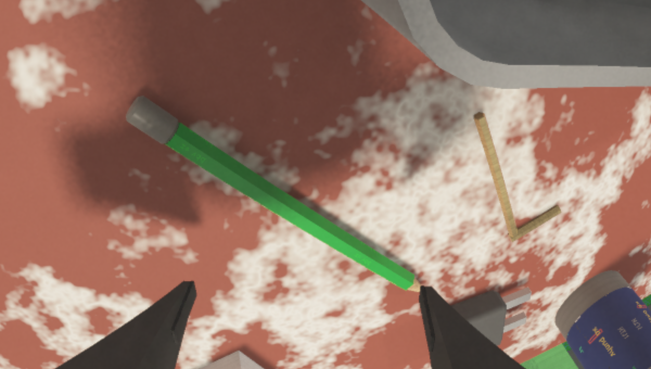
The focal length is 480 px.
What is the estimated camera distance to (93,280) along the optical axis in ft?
0.544

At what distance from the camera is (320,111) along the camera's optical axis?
0.147 meters

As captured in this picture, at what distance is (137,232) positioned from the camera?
15.8 cm

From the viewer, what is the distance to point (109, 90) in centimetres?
12.7

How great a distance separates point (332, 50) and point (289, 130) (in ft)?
0.095

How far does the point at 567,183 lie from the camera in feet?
0.635

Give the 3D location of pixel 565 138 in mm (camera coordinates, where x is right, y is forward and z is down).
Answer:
(98, 177, -19)

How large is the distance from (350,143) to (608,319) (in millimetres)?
185

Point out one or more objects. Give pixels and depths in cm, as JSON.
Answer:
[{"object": "plug", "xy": [493, 313], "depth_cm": 21.3}, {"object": "pencil", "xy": [262, 190], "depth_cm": 14.9}, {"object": "hex key", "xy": [502, 188], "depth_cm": 17.9}, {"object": "bottle", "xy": [630, 357], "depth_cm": 20.4}]

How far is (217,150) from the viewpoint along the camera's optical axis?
141 millimetres

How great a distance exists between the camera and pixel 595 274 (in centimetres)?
24.5

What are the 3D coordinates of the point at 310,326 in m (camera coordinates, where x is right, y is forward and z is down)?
(-0.007, 0.207, 0.063)

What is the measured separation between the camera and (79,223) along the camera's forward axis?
0.150m
